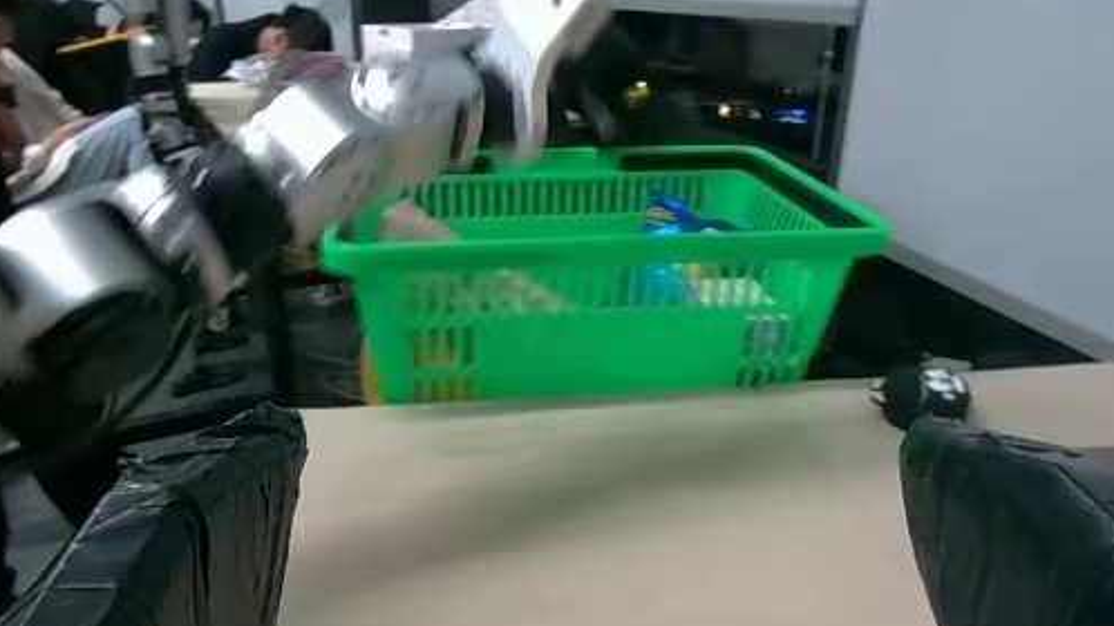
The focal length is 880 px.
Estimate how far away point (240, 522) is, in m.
0.080
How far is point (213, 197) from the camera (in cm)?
37.8
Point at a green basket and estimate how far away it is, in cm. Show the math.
Position in the image: (533, 307)
Opposite edges: (355, 281), (851, 263)
Span in pixels = sqrt((851 - 355)^2 + (281 - 263)^2) = 496 px
Actual span ≈ 35.6 cm
Distance = focal length * actual span / span in pixels = 880 * 35.6 / 496 = 63.2 cm
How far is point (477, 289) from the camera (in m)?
0.603
